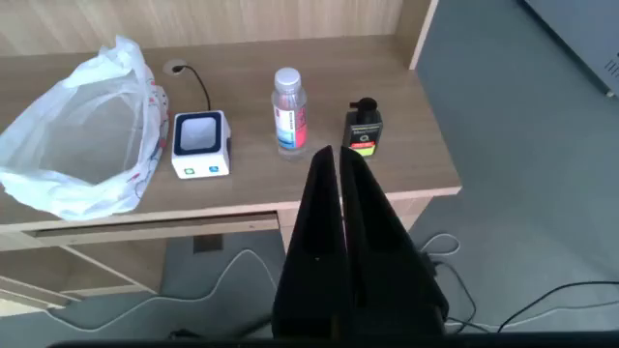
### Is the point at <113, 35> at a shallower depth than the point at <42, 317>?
Yes

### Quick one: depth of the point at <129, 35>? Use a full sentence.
The range from the camera to the point at <129, 35> is 66.6 cm.

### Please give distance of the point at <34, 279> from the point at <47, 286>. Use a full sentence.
The distance separating the point at <34, 279> and the point at <47, 286> is roughly 4.9 cm.

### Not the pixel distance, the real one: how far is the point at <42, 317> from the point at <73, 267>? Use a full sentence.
The direct distance between the point at <42, 317> and the point at <73, 267> works out to 21.3 cm.

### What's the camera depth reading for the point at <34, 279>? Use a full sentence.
Relative to the camera, the point at <34, 279> sits at a depth of 92.6 cm.

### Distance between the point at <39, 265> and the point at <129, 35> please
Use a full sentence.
The real-world distance between the point at <39, 265> and the point at <129, 35> is approximately 77.6 cm.

